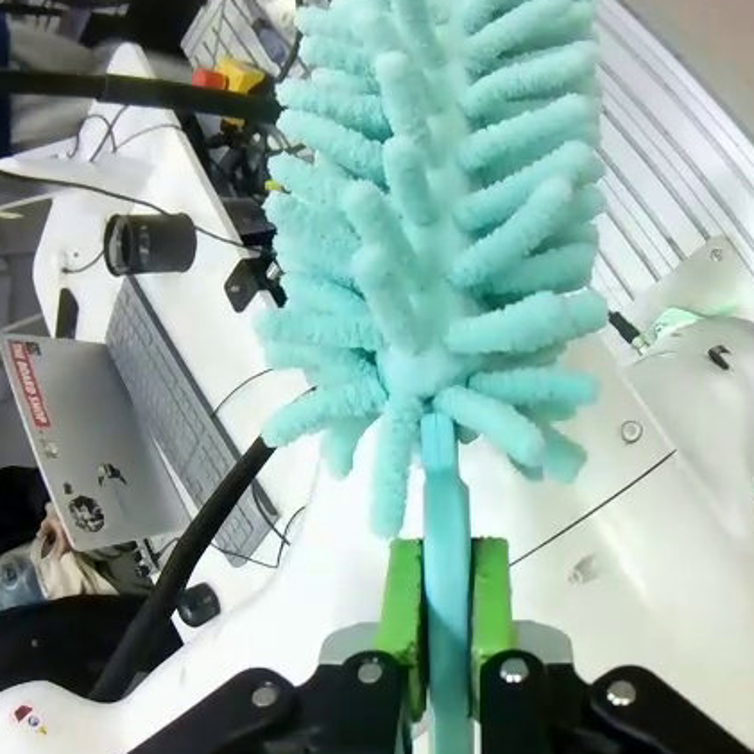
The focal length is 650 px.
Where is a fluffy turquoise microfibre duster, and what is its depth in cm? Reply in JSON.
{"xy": [434, 244], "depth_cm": 11.3}
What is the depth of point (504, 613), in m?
0.115
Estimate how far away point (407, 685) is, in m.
0.101
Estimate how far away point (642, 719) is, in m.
0.087
